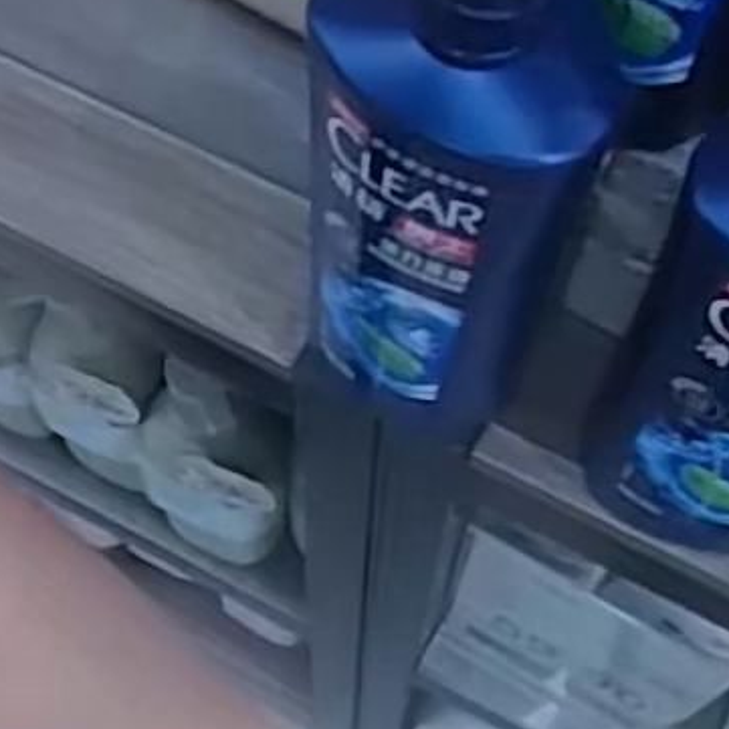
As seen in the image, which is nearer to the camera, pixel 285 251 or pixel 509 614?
pixel 285 251

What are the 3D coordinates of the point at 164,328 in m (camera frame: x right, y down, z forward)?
(-0.086, -0.015, 0.550)

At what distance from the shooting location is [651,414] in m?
0.416

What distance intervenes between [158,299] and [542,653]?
1.147 feet

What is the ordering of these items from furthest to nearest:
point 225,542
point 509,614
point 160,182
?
point 225,542 > point 509,614 > point 160,182

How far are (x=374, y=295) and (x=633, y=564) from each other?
0.168 meters

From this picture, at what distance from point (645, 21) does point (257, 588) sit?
0.576 metres

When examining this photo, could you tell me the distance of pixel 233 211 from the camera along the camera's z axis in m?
0.540

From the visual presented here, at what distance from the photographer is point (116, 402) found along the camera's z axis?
744 mm

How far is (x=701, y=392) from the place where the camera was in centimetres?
38.6

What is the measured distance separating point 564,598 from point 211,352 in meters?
0.260

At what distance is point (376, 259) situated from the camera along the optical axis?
1.312ft

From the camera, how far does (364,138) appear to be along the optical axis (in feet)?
1.170

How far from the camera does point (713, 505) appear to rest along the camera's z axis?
1.436 feet

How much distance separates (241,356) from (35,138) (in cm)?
13.3

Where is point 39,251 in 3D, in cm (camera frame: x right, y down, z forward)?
(-13.9, -4.8, 55.2)

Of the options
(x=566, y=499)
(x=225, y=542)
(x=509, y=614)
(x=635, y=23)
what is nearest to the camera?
(x=635, y=23)

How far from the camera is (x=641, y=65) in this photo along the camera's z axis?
0.398 metres

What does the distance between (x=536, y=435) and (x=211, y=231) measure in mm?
158

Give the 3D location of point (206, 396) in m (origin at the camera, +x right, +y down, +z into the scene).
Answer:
(-0.081, 0.017, 0.655)

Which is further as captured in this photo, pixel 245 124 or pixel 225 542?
pixel 225 542

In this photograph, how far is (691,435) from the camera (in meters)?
0.407
